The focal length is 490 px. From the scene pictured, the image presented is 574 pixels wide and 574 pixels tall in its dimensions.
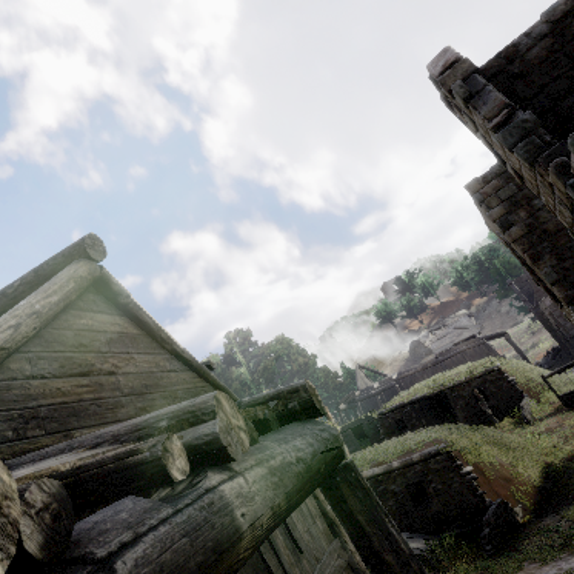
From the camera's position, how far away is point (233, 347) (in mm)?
52688

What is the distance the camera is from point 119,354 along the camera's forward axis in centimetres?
666

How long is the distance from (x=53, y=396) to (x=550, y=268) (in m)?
15.5

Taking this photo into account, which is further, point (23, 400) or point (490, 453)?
point (490, 453)

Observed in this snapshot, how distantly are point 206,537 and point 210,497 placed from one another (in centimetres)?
29

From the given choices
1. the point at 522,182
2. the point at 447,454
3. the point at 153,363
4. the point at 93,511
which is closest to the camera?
the point at 93,511

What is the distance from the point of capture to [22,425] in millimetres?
4595

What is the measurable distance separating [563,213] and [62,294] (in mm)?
8182

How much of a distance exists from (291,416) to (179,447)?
2.64 meters

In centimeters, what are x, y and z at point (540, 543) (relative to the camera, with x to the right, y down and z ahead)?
(687, 711, 1563)

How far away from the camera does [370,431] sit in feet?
128

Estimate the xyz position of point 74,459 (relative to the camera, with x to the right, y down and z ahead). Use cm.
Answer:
(-124, 99, 275)

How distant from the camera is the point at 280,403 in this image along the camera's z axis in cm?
518

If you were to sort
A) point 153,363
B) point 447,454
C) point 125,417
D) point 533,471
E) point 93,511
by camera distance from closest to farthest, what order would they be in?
point 93,511 < point 125,417 < point 153,363 < point 447,454 < point 533,471

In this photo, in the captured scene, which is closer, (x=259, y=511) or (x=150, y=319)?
(x=259, y=511)

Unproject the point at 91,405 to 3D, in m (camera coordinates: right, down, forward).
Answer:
(-2.37, 1.41, 5.69)

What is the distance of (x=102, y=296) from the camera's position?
686 centimetres

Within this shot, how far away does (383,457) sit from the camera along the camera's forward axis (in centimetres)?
2133

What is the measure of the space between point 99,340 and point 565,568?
12497 mm

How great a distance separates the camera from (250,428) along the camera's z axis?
12.8 ft

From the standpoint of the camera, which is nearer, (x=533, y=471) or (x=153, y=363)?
(x=153, y=363)

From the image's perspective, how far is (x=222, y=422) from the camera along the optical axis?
3.09 metres

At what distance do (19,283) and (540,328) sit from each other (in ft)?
265
